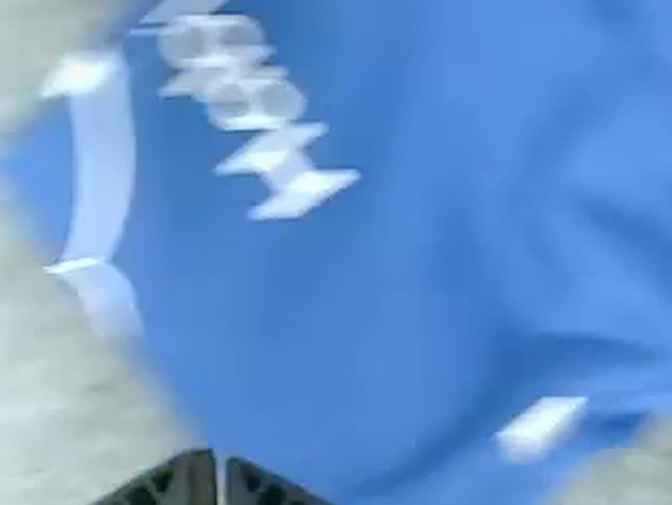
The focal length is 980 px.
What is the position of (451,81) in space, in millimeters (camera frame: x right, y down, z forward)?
(28, -42, 246)

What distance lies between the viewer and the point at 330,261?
0.255 m

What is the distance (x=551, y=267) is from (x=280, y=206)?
71mm

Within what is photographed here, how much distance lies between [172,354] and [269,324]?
0.028m

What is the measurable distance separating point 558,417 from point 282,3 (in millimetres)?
125

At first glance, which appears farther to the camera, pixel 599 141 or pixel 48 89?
pixel 48 89

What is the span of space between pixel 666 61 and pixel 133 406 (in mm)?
160

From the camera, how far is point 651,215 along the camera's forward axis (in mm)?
243

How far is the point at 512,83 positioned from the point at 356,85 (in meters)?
0.038

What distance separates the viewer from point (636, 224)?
243 millimetres

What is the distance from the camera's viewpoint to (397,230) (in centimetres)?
25.0

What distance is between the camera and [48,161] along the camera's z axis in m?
0.265

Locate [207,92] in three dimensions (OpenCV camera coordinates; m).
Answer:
(-0.034, -0.042, 0.260)

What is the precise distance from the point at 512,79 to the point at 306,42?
52mm

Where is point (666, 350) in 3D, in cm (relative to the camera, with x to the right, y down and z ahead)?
(8.1, 2.4, 24.5)

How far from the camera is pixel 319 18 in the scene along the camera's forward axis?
0.826ft

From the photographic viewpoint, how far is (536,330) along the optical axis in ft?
0.801

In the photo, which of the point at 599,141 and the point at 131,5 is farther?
the point at 131,5

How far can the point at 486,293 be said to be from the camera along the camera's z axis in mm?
246

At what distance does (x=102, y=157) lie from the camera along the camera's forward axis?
0.264 metres
